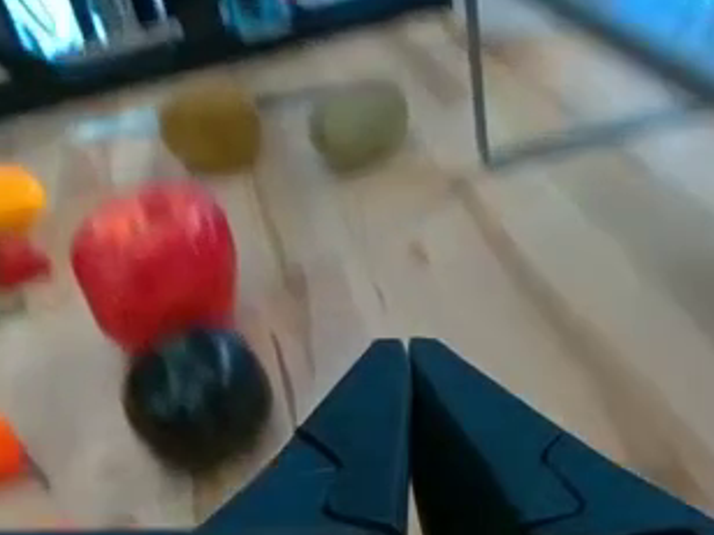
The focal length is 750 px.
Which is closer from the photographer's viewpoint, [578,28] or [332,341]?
[578,28]

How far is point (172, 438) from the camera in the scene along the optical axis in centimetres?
28.0

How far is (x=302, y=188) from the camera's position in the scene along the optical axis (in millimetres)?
475

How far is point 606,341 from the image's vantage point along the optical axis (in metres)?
0.322

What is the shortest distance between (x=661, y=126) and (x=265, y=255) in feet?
0.837

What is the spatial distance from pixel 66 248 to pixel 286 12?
344 mm

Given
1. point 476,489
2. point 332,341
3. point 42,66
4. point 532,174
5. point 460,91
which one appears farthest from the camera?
point 42,66

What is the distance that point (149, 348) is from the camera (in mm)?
295

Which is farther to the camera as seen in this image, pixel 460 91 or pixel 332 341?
pixel 460 91

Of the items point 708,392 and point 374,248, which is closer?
point 708,392

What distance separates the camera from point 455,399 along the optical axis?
84 mm

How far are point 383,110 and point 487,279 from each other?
0.512 ft

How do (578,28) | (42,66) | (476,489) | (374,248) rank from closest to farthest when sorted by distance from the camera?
(476,489)
(578,28)
(374,248)
(42,66)

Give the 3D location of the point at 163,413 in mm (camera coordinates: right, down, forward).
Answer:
(-72, 54, 279)

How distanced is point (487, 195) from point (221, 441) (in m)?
0.222

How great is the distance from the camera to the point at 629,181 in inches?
16.48

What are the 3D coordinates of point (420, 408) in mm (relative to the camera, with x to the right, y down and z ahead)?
(7, 16, 88)

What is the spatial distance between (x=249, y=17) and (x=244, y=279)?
373 millimetres

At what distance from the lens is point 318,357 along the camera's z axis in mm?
345

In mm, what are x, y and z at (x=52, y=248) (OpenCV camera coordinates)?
(-191, -12, 468)

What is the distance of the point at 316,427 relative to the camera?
0.251 feet

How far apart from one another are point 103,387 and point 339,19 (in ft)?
1.535

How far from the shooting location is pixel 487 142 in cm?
48.4
